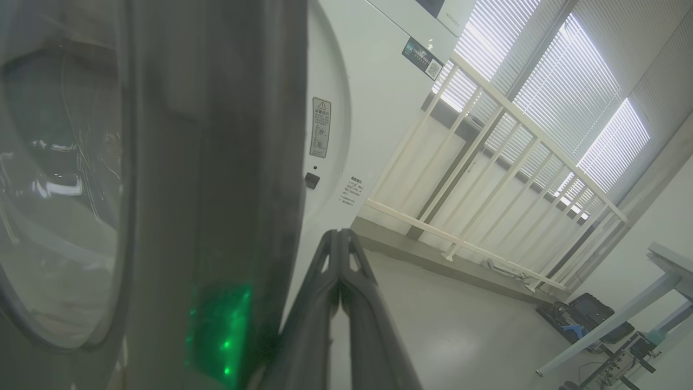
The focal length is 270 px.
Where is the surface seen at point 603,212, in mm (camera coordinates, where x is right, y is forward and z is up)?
(2062, 2064, -14)

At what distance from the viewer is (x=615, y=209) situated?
2082 mm

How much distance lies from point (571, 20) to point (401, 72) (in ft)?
6.275

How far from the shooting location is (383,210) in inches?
63.44

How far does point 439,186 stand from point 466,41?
799 mm

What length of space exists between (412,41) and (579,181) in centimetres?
218.5

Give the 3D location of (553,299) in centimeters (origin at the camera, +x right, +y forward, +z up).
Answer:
(179.5, 226.2, -78.2)

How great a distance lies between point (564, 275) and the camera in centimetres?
228.7

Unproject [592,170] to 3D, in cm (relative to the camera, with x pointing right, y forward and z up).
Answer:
(191.3, 200.8, 30.9)

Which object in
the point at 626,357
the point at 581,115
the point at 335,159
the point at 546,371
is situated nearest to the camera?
the point at 335,159

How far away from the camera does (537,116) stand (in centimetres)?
169.7

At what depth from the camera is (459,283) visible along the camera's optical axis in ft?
5.836

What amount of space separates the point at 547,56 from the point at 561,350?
182.2 cm

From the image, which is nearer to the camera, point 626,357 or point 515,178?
point 626,357

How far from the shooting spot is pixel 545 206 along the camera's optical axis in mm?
1901

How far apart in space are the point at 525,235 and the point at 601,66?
123.3cm

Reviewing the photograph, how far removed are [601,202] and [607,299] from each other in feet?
2.586

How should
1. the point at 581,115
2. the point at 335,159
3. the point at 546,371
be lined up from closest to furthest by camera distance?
the point at 335,159 → the point at 546,371 → the point at 581,115

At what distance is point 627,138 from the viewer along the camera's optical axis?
1.960 metres

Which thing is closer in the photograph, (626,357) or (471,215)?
(626,357)

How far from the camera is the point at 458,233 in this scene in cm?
183.6

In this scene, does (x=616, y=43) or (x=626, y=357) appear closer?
(x=626, y=357)

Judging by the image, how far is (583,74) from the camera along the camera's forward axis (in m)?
1.641
